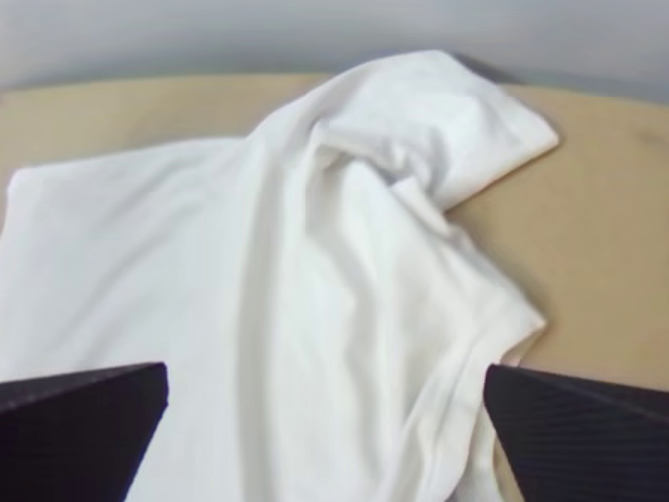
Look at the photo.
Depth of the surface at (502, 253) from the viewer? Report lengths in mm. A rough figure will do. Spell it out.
Three hundred fifty-four millimetres.
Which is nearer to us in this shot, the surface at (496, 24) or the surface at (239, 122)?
The surface at (496, 24).
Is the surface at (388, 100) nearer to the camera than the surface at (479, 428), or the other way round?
The surface at (479, 428).
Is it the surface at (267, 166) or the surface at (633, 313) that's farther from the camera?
The surface at (267, 166).
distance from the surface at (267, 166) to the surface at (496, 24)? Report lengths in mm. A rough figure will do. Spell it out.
Two hundred forty-six millimetres.
